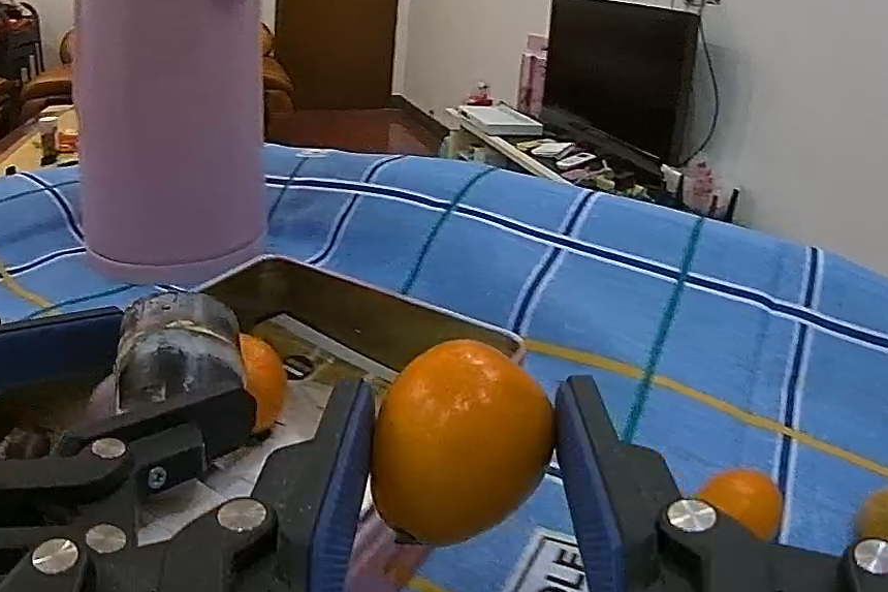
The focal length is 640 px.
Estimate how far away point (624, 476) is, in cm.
8.5
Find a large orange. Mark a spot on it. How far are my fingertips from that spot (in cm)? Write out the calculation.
Where the fingertips would meet: pixel (465, 406), depth ≈ 12.9 cm
Large orange: pixel (464, 449), depth ≈ 10.5 cm
Ahead = object depth − fingertip depth = 10.5 − 12.9 = -2.4 cm
Right of the fingertips ≈ 0.0 cm
Down from the fingertips ≈ 0.1 cm
Distance = √(ahead² + right² + down²) = √((-2.4)² + 0.0² + 0.1²) = 2.4 cm
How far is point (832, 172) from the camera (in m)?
1.324
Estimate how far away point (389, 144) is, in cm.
367.4
